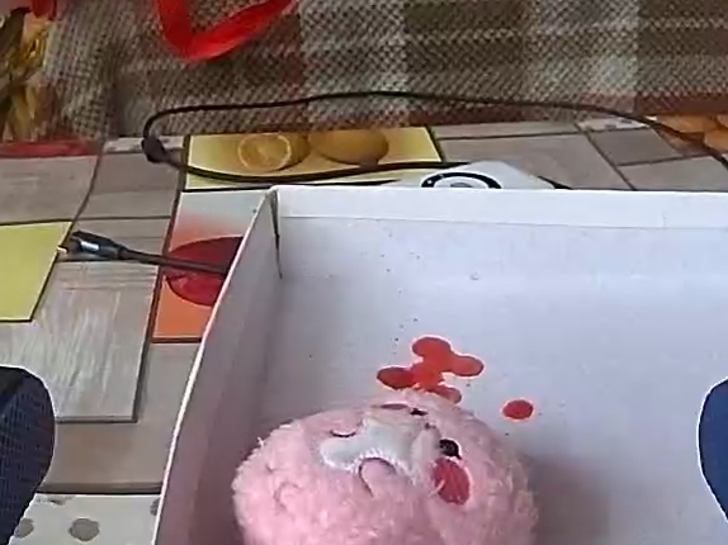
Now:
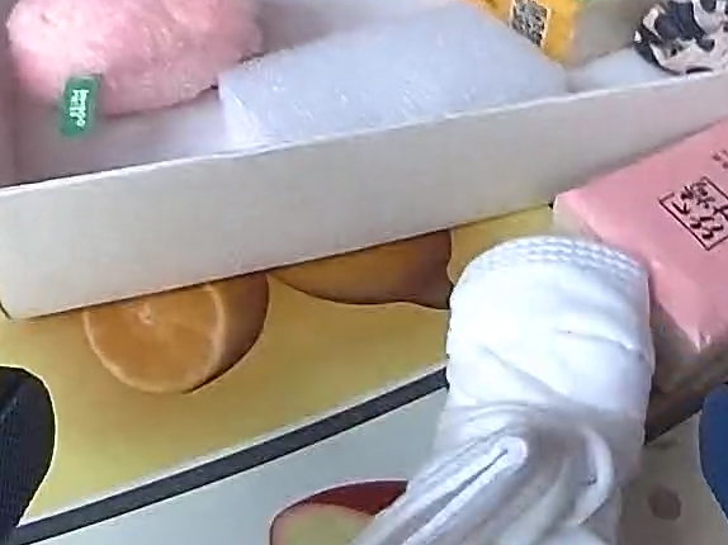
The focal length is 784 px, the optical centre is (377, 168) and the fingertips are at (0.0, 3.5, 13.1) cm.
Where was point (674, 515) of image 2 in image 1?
out of view
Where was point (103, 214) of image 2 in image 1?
out of view
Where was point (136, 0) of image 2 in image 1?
[395, 515]
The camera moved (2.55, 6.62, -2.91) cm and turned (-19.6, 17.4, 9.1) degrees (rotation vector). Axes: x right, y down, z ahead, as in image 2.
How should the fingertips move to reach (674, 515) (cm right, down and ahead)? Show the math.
Same point in image 1: out of view, so can't triangulate
Estimated depth ≈ 14.1 cm
Right of the camera ≈ 6.1 cm
Down from the camera ≈ 7.1 cm
Offset = (right, down, depth) - fingertips = (6.1, 7.1, 14.1) - (0.0, 3.5, 13.1) = (6.1, 3.6, 1.0) cm
Would the fingertips close on that exact spot? no
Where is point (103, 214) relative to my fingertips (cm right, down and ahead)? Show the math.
Same point in image 1: out of view, so can't triangulate
Estimated depth ≈ 15.7 cm
Right of the camera ≈ -5.7 cm
Down from the camera ≈ 1.0 cm
Offset = (right, down, depth) - fingertips = (-5.7, 1.0, 15.7) - (0.0, 3.5, 13.1) = (-5.7, -2.5, 2.6) cm
Would the fingertips close on that exact spot? no
